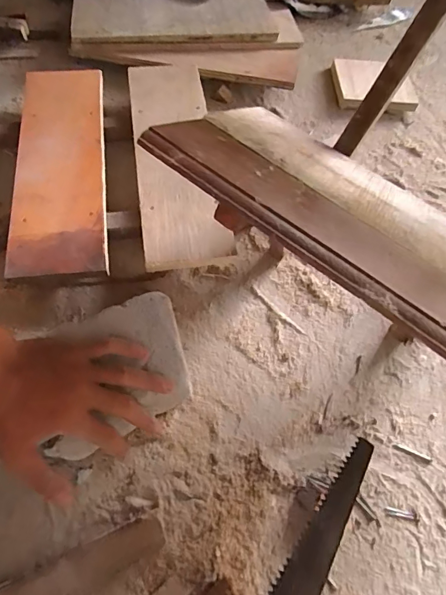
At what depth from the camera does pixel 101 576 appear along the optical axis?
403 millimetres

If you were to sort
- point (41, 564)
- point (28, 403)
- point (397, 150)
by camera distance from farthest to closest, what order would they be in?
point (397, 150) → point (41, 564) → point (28, 403)

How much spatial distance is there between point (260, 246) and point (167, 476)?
0.296 m

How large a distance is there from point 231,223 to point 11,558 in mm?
364

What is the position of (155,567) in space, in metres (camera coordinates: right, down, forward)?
(-0.065, 0.245, 0.416)

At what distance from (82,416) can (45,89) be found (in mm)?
481

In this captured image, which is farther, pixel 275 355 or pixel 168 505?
pixel 275 355

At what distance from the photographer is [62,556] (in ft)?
1.318

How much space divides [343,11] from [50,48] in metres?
0.571

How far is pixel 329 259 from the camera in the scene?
25.8cm

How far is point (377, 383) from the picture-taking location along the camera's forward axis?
1.687 ft

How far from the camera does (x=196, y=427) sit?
466 millimetres

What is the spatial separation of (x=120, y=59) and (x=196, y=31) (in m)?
0.135

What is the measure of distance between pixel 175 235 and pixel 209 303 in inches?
3.72

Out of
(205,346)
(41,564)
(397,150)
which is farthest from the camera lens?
(397,150)

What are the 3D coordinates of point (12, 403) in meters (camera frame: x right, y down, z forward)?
(-0.173, 0.085, 0.341)

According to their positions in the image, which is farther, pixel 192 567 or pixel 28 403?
pixel 192 567

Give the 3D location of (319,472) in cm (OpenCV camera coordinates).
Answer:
(9.6, 17.6, 46.7)

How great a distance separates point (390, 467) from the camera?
48.0cm

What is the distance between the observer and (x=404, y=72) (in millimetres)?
401

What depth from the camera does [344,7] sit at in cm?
77.9

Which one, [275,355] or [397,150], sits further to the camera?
[397,150]

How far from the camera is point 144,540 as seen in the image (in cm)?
41.4
